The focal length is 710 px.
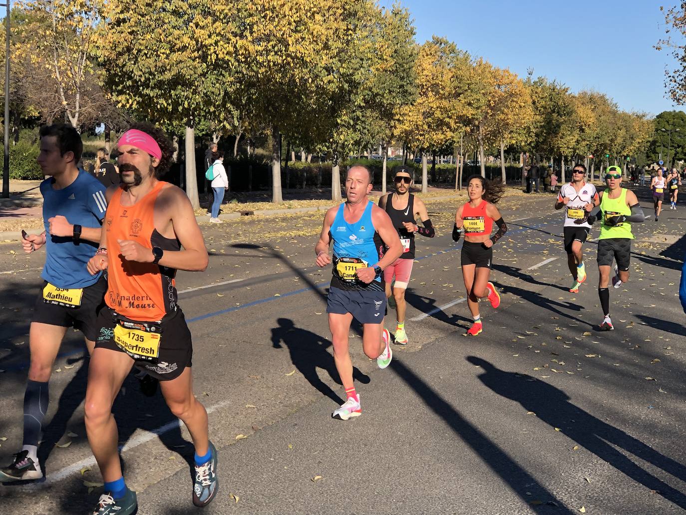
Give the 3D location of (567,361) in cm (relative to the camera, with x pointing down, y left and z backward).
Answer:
(104, -226, -712)

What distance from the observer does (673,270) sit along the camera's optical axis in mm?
14375

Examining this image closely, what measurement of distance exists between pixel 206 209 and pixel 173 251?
69.7 feet

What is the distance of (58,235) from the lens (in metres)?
4.05

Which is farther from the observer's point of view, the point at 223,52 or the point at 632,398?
the point at 223,52

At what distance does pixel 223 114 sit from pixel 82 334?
17129mm

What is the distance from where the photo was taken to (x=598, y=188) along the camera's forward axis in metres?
62.7

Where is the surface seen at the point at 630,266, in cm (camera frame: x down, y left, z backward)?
(20, -596, -1467)

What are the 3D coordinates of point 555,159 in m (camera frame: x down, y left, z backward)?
(-10.65, -23.01, -76.75)

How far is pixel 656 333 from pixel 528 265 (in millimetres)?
5698

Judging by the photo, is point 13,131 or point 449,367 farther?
point 13,131

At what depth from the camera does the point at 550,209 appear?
110ft

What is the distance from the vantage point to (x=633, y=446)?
16.0 ft

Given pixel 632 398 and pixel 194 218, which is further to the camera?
pixel 632 398

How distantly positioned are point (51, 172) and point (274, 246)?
1171 cm

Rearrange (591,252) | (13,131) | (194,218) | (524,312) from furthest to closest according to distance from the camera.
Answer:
1. (13,131)
2. (591,252)
3. (524,312)
4. (194,218)

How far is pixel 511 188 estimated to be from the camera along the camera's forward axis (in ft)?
191

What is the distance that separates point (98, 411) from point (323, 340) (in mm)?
4310

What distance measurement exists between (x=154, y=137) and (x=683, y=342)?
6832mm

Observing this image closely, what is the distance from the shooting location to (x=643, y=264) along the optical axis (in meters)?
15.1

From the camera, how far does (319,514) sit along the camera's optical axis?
3734mm

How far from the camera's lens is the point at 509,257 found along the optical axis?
613 inches

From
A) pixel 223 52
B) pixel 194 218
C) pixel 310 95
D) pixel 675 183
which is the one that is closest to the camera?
pixel 194 218
